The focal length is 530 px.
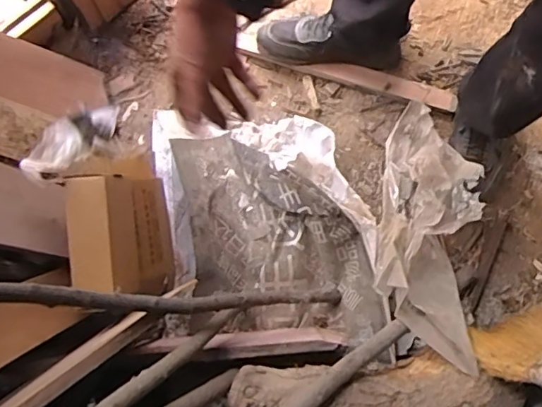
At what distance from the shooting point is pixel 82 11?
3.194 feet

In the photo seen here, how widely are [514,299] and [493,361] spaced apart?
0.231 meters

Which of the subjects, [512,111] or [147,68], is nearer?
[512,111]

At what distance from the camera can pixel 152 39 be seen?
1.085m

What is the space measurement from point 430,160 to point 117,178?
1.483 feet

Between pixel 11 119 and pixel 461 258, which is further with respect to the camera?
pixel 461 258

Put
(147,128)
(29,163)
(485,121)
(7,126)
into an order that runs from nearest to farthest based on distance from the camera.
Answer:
(29,163) → (7,126) → (485,121) → (147,128)

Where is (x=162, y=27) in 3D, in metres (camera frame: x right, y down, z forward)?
(-0.224, -0.365, 1.090)

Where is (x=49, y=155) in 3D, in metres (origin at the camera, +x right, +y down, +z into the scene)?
(-0.270, -0.059, 0.644)

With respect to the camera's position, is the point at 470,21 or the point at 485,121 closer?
the point at 485,121

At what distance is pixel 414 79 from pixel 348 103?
0.145 metres

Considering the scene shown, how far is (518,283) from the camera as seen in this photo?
36.13 inches

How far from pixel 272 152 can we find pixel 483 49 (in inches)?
19.49

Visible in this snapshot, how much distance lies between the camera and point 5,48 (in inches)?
32.12

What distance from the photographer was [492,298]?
92.3cm

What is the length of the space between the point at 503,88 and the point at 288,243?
1.363ft

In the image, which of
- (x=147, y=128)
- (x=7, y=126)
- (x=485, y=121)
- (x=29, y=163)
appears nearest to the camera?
(x=29, y=163)

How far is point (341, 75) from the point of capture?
40.90 inches

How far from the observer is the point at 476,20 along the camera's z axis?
1102 millimetres

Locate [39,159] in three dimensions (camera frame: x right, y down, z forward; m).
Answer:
(-0.279, -0.053, 0.638)

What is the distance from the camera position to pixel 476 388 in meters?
0.719

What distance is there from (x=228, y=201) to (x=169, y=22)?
0.423 m

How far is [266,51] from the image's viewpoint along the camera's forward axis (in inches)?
39.43
